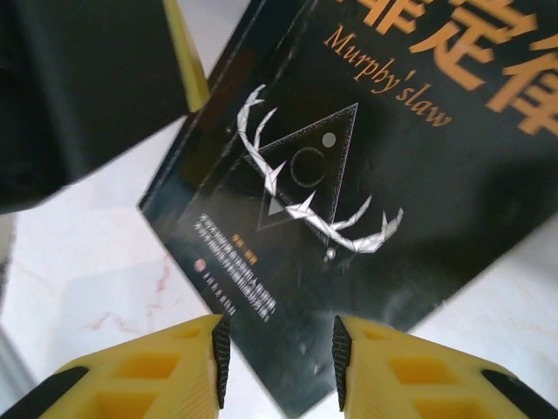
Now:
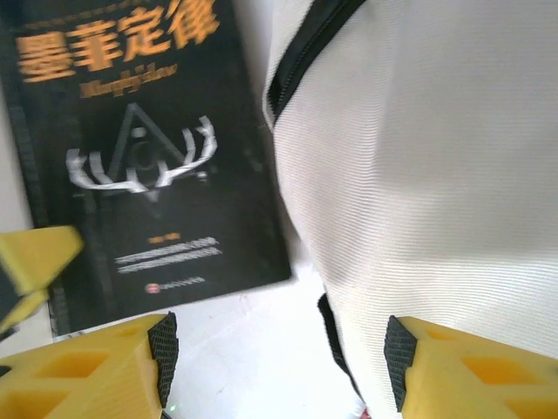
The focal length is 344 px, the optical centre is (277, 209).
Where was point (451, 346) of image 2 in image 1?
on the gripper
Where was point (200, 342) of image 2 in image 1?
out of view
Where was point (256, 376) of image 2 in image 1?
out of view
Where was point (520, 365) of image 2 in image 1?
on the gripper
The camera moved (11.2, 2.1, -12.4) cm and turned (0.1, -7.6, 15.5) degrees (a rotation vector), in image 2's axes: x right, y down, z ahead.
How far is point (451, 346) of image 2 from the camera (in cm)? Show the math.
In image 1: it moves with the camera, so can't triangulate
Depth by eye ~ 7.2 cm
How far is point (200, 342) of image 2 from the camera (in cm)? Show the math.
In image 1: out of view, so can't triangulate
Depth by eye ~ 31.9 cm
